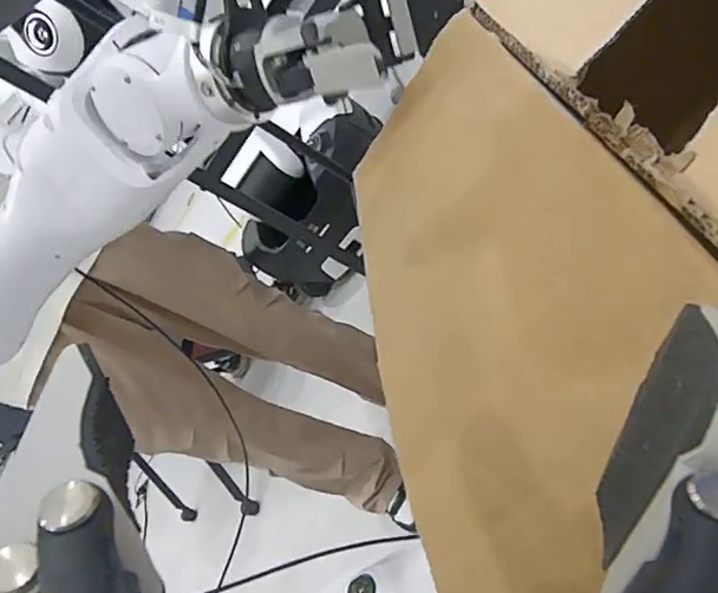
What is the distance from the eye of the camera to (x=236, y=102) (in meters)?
0.405

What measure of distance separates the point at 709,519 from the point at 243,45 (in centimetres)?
37.5

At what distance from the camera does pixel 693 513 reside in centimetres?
6.9

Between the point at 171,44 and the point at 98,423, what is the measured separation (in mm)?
389

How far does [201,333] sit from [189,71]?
2.205 ft

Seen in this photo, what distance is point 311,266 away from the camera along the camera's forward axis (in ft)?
5.458

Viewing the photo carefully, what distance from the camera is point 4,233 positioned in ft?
1.725

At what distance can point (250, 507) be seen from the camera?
1693 mm

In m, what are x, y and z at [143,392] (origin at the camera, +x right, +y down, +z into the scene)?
(-0.324, 0.150, 0.892)

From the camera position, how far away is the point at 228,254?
1.049m

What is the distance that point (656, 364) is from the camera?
0.093m

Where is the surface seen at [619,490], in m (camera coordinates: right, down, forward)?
(0.041, 0.031, 0.087)

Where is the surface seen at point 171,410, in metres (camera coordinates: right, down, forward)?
(-0.290, 0.182, 0.917)

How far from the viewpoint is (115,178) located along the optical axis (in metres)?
0.479

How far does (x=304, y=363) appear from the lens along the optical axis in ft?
3.663
